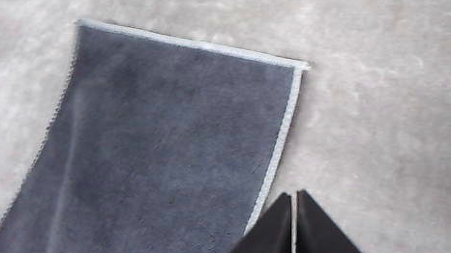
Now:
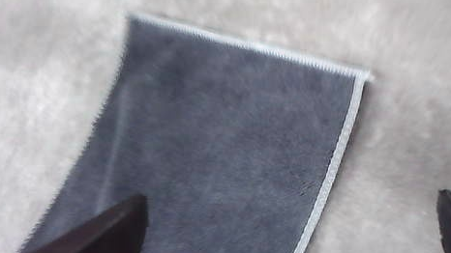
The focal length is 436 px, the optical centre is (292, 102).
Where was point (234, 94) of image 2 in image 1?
[186, 90]
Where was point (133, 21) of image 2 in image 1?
[81, 28]
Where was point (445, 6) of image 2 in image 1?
[366, 3]
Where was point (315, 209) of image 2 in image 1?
[264, 183]
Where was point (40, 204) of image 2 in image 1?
out of view
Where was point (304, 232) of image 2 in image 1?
[256, 204]
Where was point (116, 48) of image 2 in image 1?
[66, 55]
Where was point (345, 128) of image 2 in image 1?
[287, 112]
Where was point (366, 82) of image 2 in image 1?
[303, 72]
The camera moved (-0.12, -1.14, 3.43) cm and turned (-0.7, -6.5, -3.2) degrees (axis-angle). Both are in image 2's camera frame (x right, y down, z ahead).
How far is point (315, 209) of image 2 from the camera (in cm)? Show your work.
Same point in image 1: (264, 183)
Lens distortion: small
Without the rotation = (264, 183) rotated by (0.7, 6.5, 3.2) degrees = (309, 177)
Parallax in y = 177 − 209 = -32 px
Pixels from centre = 177 − 102 = 75 px
Depth = (focal length × move down − pixels from centre × move ahead) / parallax = (436 × (-1.14) − 75 × 3.43) / (-32) = (-497.04 − 257.25) / (-32) = -754.29 / (-32) = 23.6 cm
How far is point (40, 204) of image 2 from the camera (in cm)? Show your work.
Same point in image 1: out of view, so can't triangulate
Estimated depth ≈ 36.5 cm
